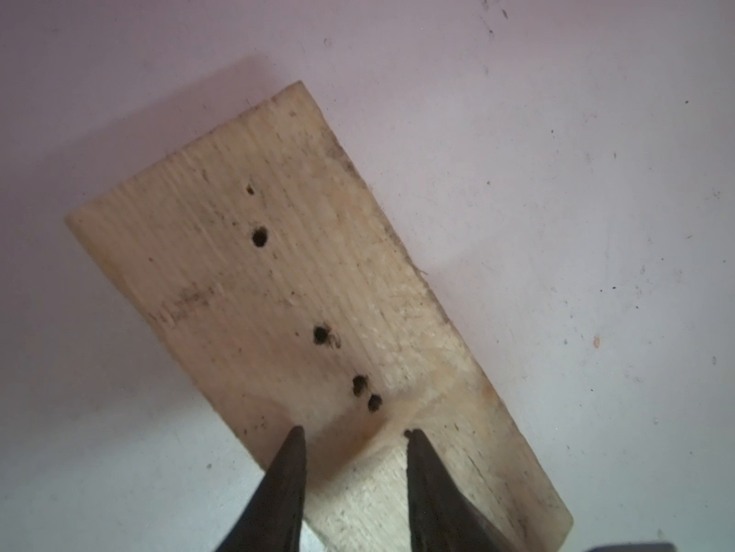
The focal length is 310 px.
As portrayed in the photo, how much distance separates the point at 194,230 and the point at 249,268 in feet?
0.062

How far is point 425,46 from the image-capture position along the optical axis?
0.161 m

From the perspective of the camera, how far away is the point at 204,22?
0.412 feet

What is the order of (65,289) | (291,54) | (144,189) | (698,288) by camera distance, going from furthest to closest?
1. (698,288)
2. (291,54)
3. (65,289)
4. (144,189)

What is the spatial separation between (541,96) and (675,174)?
130 millimetres

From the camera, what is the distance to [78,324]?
0.358 ft

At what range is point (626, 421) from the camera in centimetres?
20.9

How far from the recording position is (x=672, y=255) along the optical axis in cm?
22.9

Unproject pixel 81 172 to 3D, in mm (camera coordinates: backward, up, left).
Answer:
(-110, 36, 107)

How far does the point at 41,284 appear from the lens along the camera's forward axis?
0.105 m

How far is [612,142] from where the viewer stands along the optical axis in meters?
0.210

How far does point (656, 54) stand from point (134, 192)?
1.101 ft

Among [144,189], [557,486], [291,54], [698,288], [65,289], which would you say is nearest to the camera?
[144,189]

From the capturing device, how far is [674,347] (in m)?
0.228

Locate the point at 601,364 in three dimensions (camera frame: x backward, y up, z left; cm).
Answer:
(-20.2, -5.2, -14.7)

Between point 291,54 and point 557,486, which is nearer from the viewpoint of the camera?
point 291,54

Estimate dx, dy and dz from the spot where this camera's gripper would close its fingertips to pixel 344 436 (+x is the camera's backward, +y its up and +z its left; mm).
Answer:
(-10, -2, 4)

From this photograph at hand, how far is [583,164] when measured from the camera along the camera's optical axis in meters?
0.200

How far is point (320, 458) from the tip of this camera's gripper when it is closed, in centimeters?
1.5

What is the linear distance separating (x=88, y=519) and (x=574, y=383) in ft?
0.797

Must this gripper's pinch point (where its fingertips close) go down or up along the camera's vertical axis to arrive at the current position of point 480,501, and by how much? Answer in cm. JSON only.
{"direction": "down", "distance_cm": 3.3}

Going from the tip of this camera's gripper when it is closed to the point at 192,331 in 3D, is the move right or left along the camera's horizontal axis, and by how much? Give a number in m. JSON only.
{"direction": "left", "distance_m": 0.048}

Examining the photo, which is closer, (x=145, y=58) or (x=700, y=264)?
(x=145, y=58)

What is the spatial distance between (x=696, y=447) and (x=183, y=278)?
1.130ft

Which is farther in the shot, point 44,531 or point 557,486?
point 557,486

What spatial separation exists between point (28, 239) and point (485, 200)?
200mm

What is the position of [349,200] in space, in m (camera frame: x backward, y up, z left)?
(-0.107, 0.025, 0.007)
